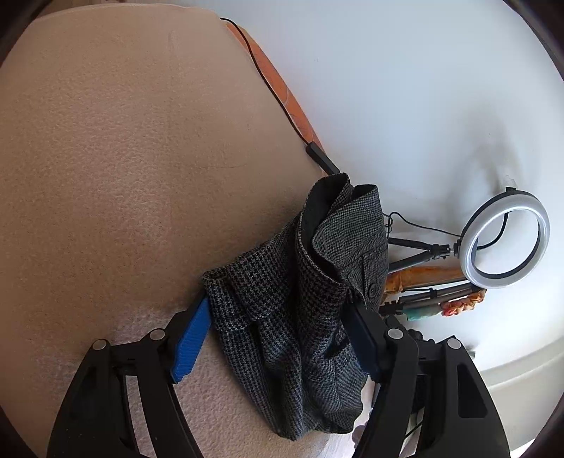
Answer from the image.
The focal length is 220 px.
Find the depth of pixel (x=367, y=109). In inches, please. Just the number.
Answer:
11.8
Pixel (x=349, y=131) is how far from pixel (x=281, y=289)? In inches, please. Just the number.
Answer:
13.0
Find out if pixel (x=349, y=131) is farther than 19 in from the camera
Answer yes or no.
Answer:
no
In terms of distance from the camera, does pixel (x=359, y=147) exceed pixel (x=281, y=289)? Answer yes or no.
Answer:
yes
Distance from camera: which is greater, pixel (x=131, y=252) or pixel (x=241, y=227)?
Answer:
pixel (x=241, y=227)
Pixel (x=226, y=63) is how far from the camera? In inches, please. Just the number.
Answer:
7.0
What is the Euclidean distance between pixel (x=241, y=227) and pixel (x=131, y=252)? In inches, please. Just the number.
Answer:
3.2
